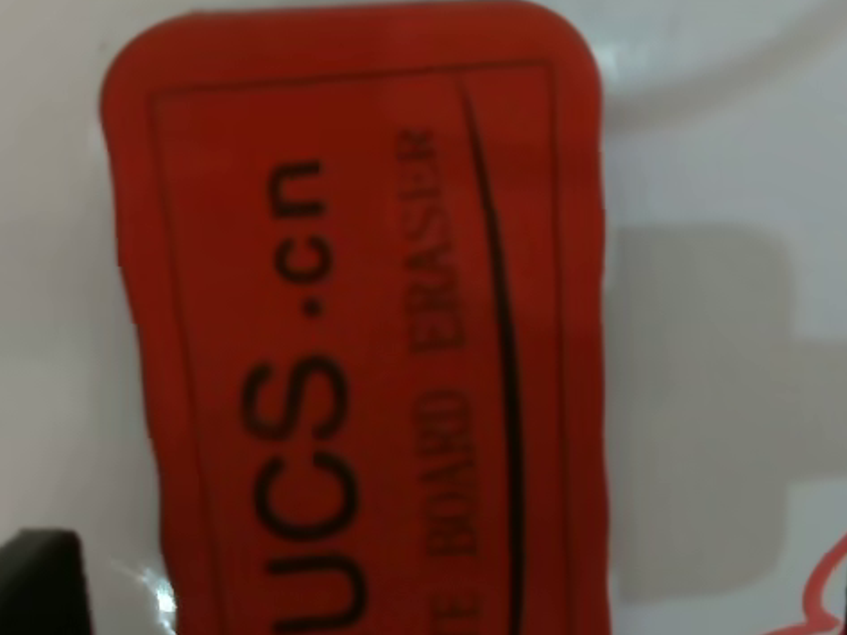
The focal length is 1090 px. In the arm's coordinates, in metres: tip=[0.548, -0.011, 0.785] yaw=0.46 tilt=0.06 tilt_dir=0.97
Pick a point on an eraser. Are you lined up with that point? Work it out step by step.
Eraser: pixel (353, 369)
Where the gripper would land: (452, 525)
Offset right in the image ≈ -0.011 m
Offset up in the image ≈ 0.019 m
Image right, in the arm's axes = (cos(yaw), sin(yaw)) = (cos(0.46), sin(0.46)) = (0.896, 0.444)
Image up, in the arm's axes = (-sin(yaw), cos(yaw)) = (-0.444, 0.896)
Move = offset right × image right + offset up × image up = -0.011 × (0.896, 0.444) + 0.019 × (-0.444, 0.896) = (-0.018, 0.012) m
Target = tip + move = (0.548, -0.011) + (-0.018, 0.012) = (0.530, 0.001) m
Length of the move = √((-0.018)² + 0.012²) = 0.022 m
Lined up (within 0.02 m)? 0.022 ≥ 0.02, so no
